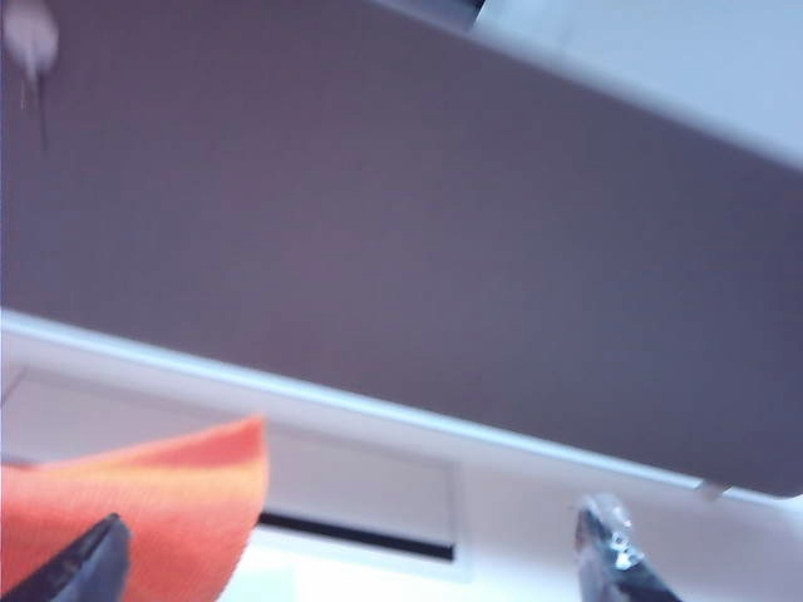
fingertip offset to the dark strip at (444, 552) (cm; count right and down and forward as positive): +3.4, +34.2, +23.1
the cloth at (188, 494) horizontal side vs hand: left
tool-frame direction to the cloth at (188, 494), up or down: down
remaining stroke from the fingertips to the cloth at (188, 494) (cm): 7.5
